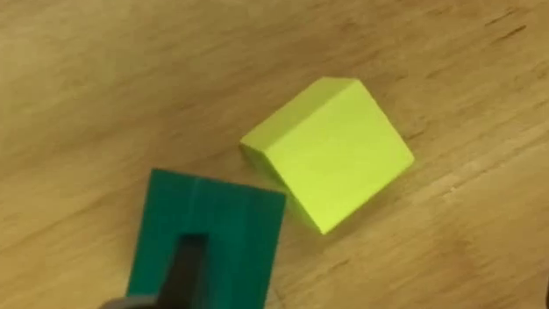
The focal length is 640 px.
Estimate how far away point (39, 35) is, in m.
0.189
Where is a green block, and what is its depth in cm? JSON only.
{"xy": [243, 248], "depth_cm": 16.2}
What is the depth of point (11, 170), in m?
0.189
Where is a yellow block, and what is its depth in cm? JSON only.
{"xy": [339, 155], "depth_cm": 17.5}
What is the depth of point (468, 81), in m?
0.214
